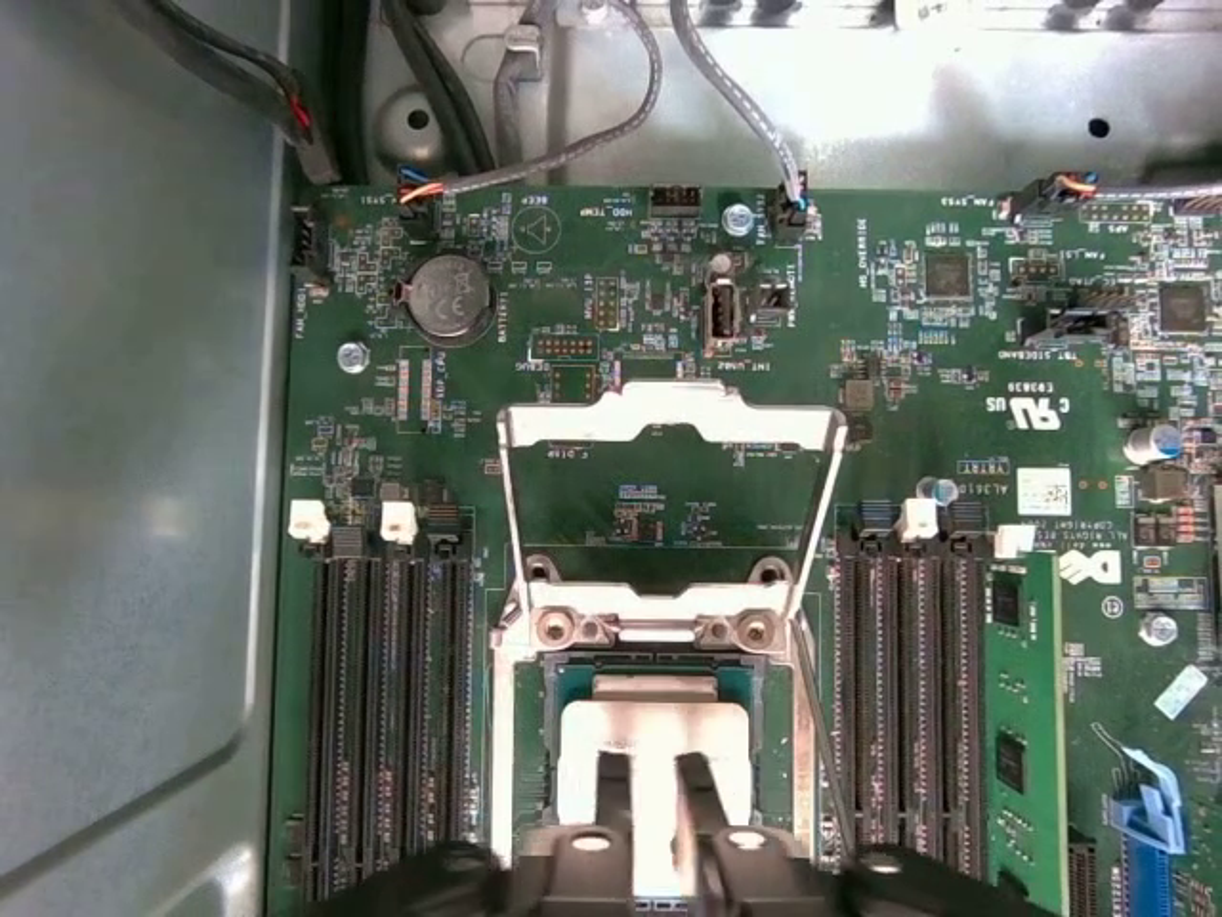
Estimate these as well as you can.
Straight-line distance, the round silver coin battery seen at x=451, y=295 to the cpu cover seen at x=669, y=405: 7.9 cm.
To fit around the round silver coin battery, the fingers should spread 2.1 cm.
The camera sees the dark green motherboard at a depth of 18.5 cm.
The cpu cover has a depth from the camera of 12.7 cm.
